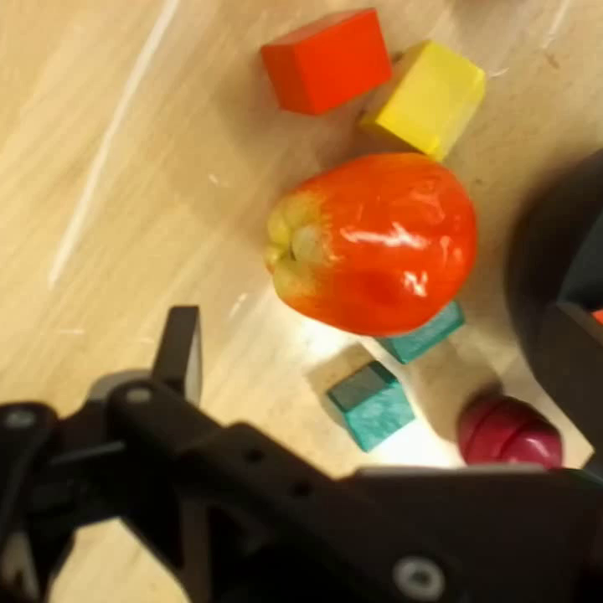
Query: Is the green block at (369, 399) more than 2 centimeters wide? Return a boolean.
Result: True
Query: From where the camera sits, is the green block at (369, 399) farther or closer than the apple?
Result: Farther
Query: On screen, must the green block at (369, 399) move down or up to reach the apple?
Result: Up
